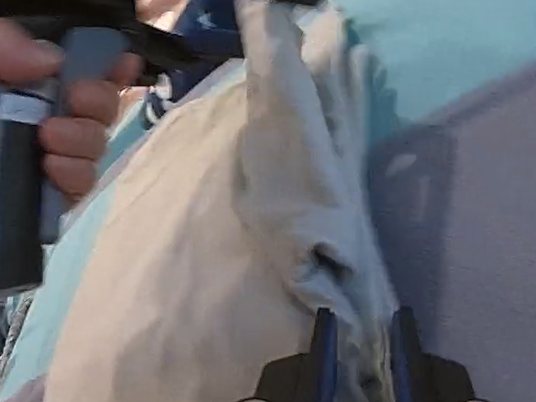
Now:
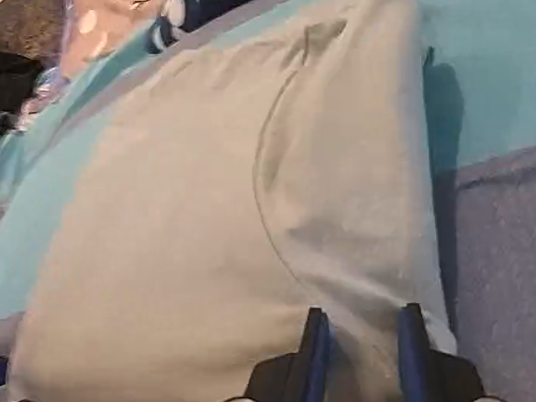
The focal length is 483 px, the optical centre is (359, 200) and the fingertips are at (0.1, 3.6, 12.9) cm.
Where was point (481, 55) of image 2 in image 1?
[413, 50]
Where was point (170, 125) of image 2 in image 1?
[169, 170]
